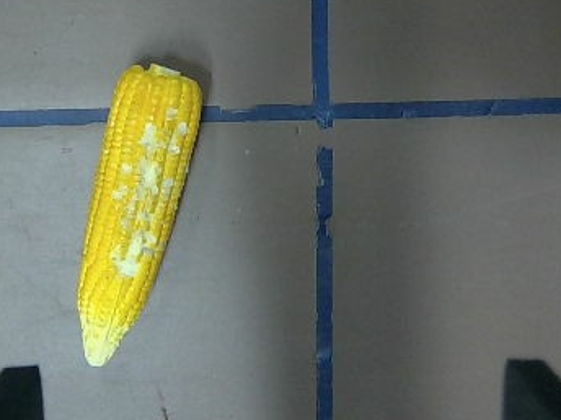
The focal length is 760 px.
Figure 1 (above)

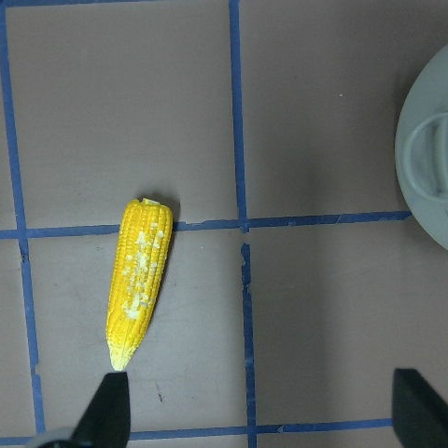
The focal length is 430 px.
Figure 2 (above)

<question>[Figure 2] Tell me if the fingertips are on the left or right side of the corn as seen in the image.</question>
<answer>right</answer>
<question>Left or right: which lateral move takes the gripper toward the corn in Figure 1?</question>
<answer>left</answer>
